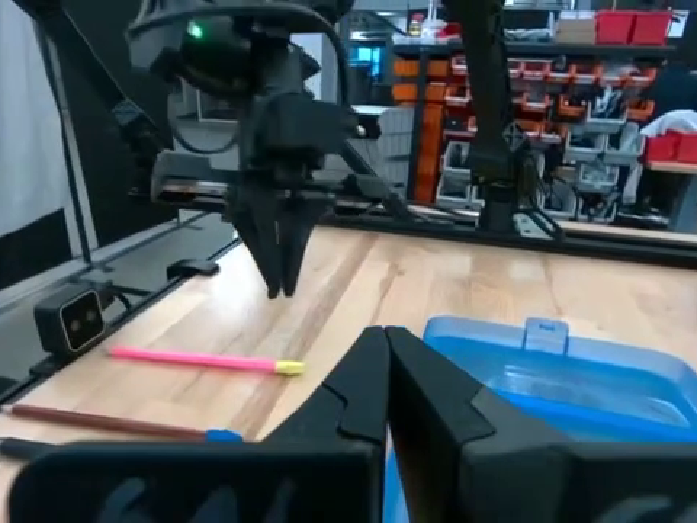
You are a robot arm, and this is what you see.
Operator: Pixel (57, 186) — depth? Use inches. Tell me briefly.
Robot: The camera sees pixel (57, 186) at a depth of 88.5 in.
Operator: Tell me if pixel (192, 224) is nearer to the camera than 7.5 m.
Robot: yes
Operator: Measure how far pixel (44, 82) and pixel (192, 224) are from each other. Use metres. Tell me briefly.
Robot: Taking depth into account, pixel (44, 82) and pixel (192, 224) are 1.245 m apart.
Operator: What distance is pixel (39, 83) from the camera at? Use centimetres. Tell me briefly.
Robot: The estimated depth of pixel (39, 83) from the camera is 208.9 cm.
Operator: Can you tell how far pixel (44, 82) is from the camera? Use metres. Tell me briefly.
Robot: Seen from the camera, pixel (44, 82) lies at a depth of 2.112 m.
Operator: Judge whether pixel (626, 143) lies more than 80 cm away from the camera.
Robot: yes
